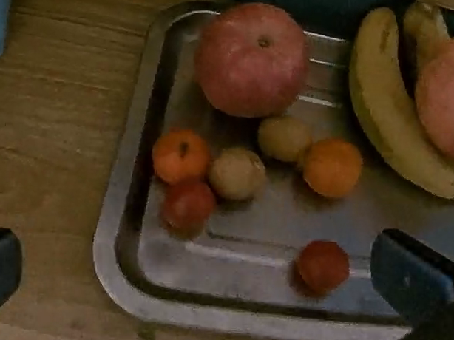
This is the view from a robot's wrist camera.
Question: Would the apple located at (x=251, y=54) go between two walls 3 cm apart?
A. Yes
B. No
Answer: B.

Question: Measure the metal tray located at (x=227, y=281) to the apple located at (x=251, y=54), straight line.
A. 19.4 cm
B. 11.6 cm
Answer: B.

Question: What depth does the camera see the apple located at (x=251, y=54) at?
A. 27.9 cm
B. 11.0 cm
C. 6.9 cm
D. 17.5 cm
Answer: A.

